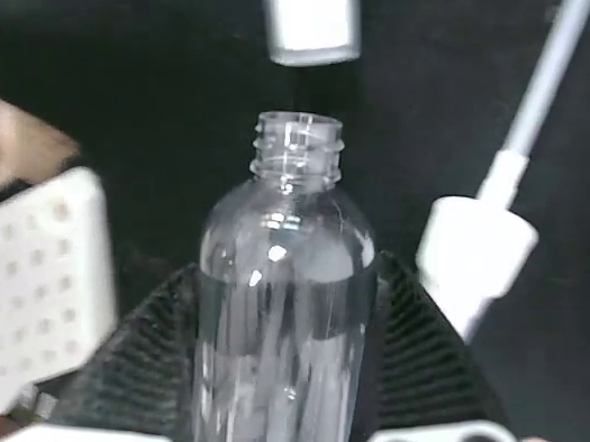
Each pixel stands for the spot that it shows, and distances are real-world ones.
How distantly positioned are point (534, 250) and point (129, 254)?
117 millimetres

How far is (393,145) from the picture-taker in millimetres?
133

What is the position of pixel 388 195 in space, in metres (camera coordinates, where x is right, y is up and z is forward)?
(0.025, 0.007, 0.138)

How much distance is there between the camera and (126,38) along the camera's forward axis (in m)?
0.13

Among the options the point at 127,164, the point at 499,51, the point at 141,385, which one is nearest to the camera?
the point at 141,385

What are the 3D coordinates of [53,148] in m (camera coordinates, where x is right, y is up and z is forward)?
(-0.069, 0.021, 0.147)

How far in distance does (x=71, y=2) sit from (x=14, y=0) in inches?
0.62

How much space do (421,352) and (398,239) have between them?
4.8 centimetres

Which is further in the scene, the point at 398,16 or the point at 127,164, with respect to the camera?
the point at 127,164

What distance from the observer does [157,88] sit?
5.36 inches

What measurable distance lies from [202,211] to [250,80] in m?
0.04

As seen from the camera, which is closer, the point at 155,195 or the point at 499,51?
the point at 499,51

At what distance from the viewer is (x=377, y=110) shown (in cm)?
13.0

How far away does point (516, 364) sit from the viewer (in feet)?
0.50

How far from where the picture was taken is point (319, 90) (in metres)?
0.13

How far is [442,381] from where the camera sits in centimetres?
9.2

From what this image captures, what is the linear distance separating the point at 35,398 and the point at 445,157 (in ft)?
0.53

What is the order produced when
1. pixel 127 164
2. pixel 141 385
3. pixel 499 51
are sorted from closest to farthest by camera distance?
pixel 141 385 → pixel 499 51 → pixel 127 164

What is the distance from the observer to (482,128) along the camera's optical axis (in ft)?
0.42

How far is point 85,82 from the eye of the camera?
5.44 inches

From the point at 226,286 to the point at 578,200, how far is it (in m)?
0.09

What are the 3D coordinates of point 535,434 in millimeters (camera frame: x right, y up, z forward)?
(76, -67, 160)

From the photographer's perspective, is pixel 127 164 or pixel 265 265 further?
pixel 127 164
